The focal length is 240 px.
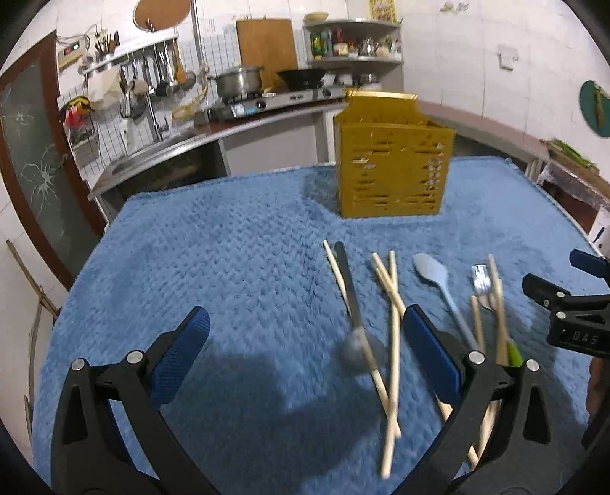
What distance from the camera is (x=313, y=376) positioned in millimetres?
167

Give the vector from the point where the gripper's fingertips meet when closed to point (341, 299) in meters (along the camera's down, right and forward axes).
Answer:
(0.020, 0.036, 0.091)

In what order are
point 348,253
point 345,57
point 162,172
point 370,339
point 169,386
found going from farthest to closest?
point 345,57
point 162,172
point 348,253
point 370,339
point 169,386

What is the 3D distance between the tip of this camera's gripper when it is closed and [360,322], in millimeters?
86

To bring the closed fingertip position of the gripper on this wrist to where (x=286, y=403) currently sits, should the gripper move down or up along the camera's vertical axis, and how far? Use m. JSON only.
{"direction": "down", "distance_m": 0.089}

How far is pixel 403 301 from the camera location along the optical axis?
210 millimetres

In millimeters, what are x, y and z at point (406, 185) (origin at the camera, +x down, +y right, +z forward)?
(-76, 134, 285)

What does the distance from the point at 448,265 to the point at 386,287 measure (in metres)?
0.09

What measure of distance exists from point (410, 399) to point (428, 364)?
104 millimetres

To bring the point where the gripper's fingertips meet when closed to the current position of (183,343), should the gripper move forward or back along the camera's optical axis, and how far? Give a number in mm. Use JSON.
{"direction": "back", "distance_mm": 51}

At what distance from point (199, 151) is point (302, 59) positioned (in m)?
1.17

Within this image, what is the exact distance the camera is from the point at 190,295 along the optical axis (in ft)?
0.78

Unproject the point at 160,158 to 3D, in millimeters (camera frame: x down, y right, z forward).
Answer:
(-332, -566, 756)

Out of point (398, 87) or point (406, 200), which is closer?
point (406, 200)

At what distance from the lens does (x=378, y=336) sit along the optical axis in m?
0.19

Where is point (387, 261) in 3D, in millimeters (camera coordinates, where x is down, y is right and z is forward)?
(21, 92, 252)

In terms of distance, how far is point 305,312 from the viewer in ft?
0.70

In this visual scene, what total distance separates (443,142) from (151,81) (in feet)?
4.80

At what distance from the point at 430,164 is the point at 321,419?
30.3 centimetres

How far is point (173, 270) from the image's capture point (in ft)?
0.89

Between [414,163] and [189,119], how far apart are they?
1.41 m

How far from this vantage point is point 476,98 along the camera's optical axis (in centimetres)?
102.5

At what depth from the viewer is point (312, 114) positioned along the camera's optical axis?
45.66 inches

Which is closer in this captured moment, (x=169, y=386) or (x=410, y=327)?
(x=169, y=386)

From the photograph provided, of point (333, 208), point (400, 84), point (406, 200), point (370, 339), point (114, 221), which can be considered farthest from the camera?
point (400, 84)

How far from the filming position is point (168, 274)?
0.27 m

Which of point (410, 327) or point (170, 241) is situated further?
point (170, 241)
